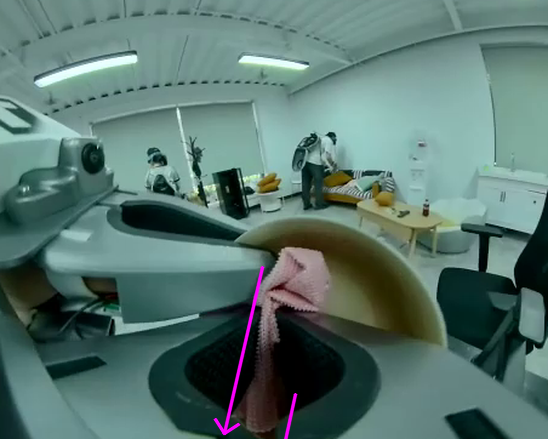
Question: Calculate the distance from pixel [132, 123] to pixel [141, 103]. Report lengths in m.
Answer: roughly 0.39 m

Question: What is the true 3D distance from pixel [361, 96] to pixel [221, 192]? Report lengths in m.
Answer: roughly 3.25 m

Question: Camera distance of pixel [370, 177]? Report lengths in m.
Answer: roughly 2.94 m

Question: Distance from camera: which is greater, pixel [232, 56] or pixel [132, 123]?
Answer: pixel [132, 123]

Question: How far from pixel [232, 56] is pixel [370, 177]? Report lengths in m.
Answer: roughly 3.07 m

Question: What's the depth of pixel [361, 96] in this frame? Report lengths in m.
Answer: roughly 2.79 m

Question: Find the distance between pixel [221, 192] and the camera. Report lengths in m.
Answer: roughly 3.49 m

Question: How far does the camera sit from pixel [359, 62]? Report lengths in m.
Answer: roughly 2.54 m

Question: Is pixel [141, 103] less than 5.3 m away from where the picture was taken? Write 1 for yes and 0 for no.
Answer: 1

